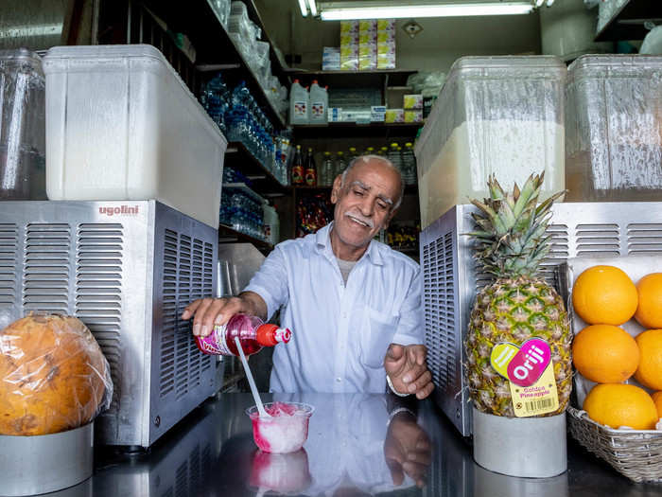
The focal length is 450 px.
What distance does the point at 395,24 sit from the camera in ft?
14.3

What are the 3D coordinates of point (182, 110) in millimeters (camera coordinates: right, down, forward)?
(-336, -314, 1025)

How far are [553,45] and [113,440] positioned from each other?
3995 millimetres

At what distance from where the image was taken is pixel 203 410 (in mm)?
1124

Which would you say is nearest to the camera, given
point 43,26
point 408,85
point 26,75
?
point 26,75

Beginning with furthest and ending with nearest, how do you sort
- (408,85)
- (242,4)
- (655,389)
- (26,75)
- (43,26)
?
1. (408,85)
2. (242,4)
3. (43,26)
4. (26,75)
5. (655,389)

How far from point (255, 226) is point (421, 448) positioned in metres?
2.59

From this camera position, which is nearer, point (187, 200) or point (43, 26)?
point (187, 200)

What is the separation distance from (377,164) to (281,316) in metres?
0.77

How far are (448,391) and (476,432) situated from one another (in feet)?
0.76

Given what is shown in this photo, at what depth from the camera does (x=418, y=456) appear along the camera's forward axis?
811mm

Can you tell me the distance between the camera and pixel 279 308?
2043mm

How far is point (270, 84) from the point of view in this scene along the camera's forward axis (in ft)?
11.6

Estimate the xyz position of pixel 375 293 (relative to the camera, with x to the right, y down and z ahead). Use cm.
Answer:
(19, 19, 187)

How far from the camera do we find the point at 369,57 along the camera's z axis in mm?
3996

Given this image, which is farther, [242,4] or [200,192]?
[242,4]

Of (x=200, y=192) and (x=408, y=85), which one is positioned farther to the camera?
(x=408, y=85)

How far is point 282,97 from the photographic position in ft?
12.9

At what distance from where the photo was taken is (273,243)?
3801 millimetres

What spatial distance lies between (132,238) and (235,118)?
6.90 ft

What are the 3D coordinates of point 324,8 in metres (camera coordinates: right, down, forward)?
(-0.04, -1.67, 3.14)

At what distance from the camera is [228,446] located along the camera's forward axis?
0.88 meters

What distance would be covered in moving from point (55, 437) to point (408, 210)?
3.76m
